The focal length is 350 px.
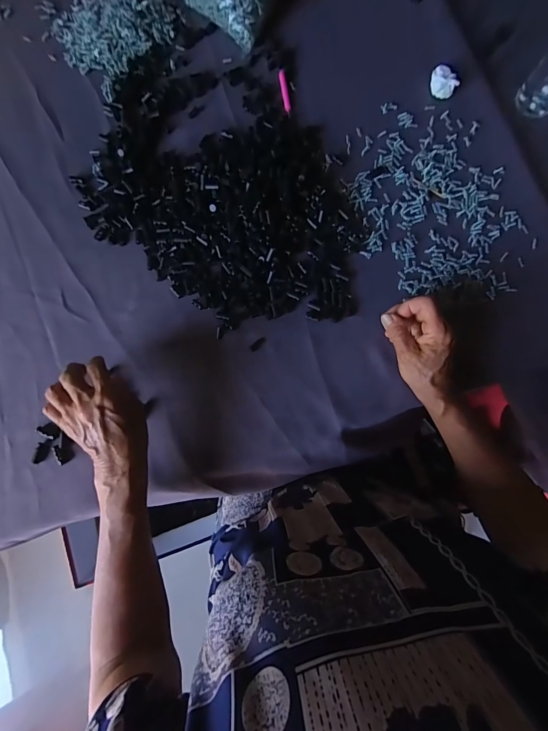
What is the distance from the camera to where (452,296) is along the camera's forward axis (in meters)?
0.45

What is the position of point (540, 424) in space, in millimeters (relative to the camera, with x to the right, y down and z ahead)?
(479, 107, 623)

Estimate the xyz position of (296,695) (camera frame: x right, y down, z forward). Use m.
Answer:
(0.012, 0.177, 0.186)

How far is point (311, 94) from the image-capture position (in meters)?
0.50

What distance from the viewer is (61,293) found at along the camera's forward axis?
453mm

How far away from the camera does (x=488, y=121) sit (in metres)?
0.50

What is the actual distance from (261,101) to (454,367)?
1.495 feet

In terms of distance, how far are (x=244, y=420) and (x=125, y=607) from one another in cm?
21.5

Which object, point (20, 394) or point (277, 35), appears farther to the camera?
point (277, 35)

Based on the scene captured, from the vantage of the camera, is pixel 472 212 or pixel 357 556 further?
pixel 472 212

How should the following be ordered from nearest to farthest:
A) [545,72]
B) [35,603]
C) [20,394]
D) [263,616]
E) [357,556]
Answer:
[263,616] < [357,556] < [20,394] < [545,72] < [35,603]

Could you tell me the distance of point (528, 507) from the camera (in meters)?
0.36

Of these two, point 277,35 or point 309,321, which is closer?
point 309,321

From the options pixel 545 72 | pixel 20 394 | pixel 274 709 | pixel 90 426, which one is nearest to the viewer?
pixel 274 709

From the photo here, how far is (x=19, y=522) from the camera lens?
1.352 feet

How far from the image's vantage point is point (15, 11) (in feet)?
1.73

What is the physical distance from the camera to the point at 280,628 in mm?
224

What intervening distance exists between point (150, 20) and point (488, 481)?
2.519 ft

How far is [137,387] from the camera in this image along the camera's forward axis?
0.43m

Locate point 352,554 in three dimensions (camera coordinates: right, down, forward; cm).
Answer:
(6.5, 15.5, 28.4)

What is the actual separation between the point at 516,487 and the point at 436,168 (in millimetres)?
425

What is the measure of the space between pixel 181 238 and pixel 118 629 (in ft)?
1.40

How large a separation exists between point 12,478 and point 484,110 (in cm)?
80.3
